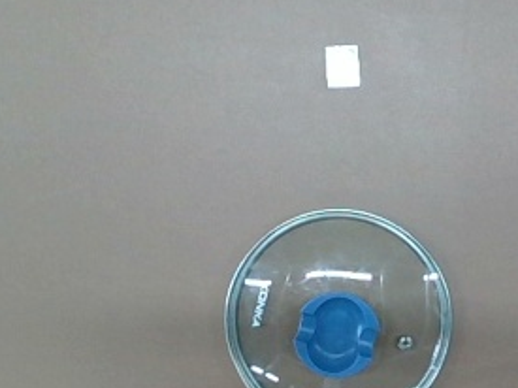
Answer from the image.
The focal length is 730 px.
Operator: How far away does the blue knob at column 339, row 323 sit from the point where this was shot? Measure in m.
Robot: 0.543 meters
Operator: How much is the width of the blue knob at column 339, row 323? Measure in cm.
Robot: 5.5 centimeters
